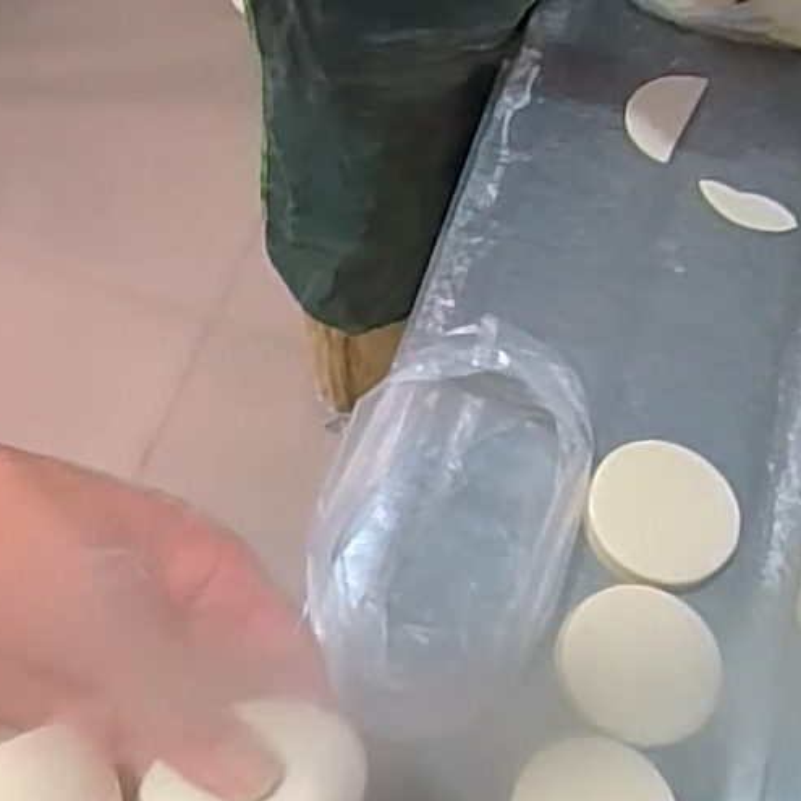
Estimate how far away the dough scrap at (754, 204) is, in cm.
70.7
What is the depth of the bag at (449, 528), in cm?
58.5
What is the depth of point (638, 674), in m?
0.56
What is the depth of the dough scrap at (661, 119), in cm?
74.7
